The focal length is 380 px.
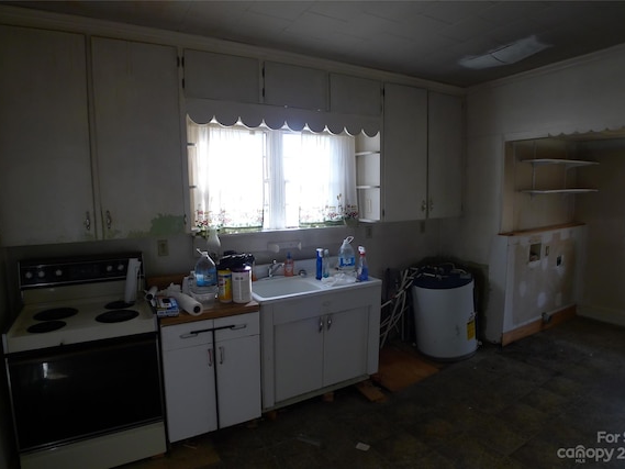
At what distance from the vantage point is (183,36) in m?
2.22

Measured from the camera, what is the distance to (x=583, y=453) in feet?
7.21

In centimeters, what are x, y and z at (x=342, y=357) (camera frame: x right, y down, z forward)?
(21, 87, 270)

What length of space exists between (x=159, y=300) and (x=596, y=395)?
3079mm

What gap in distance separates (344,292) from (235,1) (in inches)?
72.0

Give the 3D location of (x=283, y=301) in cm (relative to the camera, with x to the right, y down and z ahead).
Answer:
(-18, 42, 238)

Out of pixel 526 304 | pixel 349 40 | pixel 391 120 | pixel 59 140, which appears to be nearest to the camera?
pixel 59 140

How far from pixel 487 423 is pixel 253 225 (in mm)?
2046

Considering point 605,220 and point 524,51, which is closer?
point 524,51

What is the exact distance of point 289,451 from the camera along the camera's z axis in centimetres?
220

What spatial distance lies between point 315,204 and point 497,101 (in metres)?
1.87

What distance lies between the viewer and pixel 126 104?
212 centimetres

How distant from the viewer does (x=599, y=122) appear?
8.99ft

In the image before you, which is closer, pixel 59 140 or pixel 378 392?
pixel 59 140

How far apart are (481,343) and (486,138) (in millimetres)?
1887

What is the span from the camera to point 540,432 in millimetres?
2378

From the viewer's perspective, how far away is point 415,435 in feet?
7.69

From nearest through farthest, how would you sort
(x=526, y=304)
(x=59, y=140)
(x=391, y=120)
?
(x=59, y=140) → (x=391, y=120) → (x=526, y=304)

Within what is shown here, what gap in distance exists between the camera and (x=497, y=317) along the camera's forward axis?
11.6 ft

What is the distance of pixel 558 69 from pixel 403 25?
154cm

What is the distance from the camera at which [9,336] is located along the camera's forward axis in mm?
1725

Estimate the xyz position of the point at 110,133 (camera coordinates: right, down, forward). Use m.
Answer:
(-1.13, -0.57, 2.09)

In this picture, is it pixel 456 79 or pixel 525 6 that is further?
pixel 456 79
